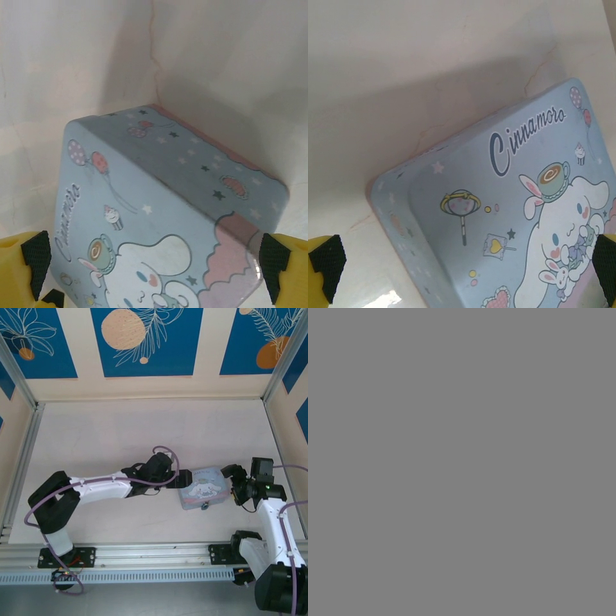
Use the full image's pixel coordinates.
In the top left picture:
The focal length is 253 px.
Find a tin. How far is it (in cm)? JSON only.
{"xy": [159, 192], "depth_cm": 12.2}
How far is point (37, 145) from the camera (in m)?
0.329
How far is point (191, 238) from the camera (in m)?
0.116
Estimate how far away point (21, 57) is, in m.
0.290
